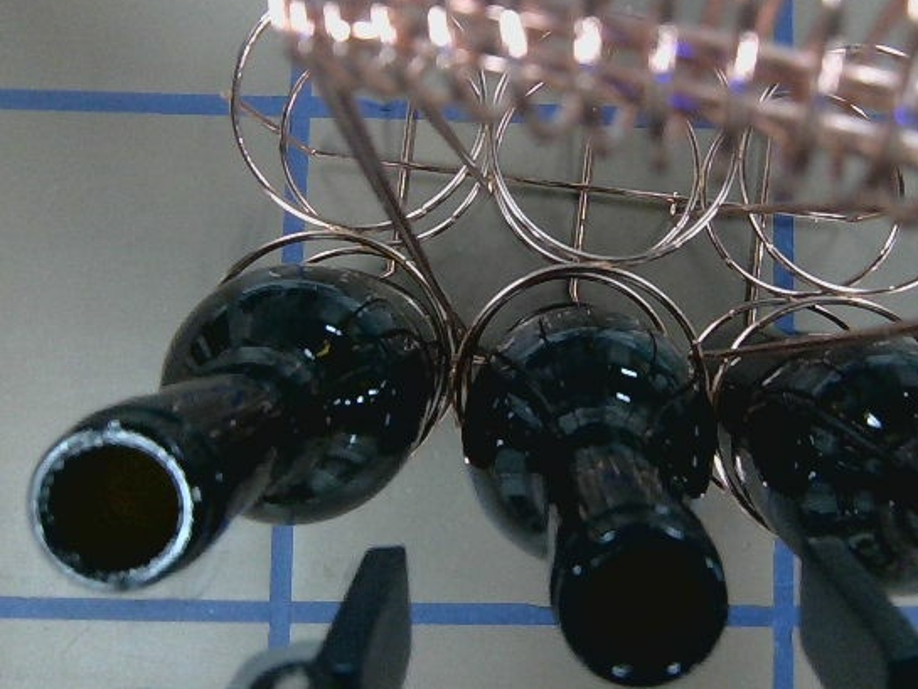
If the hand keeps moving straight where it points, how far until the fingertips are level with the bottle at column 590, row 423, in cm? 3.0
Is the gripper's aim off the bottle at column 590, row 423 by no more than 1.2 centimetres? No.
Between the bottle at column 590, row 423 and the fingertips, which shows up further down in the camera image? The fingertips.
